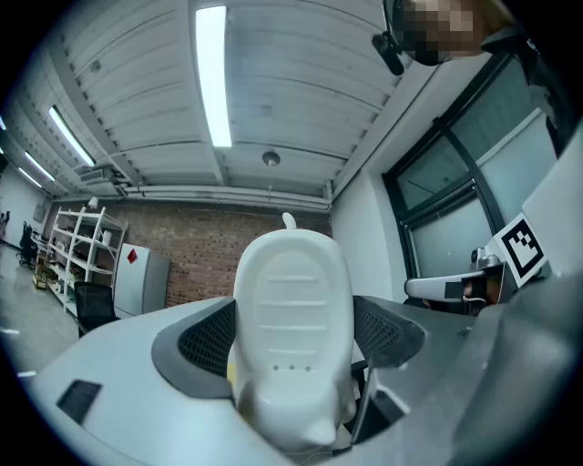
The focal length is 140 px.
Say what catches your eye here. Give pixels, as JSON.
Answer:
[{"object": "ribbed soap dish", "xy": [291, 338]}]

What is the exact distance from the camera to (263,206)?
7.324ft

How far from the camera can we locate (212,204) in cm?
206.2

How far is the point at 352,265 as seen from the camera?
171.1 cm

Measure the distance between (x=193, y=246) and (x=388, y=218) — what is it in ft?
8.44

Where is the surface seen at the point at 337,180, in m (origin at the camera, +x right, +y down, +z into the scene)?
(0.683, -0.782, 2.003)

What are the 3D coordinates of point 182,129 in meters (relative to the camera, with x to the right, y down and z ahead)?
(-1.309, -1.202, 1.133)

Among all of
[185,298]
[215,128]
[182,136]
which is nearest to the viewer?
[215,128]

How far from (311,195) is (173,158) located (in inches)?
90.87

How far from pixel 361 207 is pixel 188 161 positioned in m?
2.52

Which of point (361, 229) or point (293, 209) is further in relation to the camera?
point (293, 209)

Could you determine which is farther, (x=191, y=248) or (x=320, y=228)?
(x=320, y=228)

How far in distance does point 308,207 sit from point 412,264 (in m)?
1.63

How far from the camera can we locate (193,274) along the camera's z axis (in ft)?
5.43

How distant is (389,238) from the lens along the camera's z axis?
1.21 meters

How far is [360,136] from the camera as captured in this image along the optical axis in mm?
1345

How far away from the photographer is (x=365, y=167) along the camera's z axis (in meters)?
1.51

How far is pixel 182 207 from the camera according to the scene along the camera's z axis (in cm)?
192.3
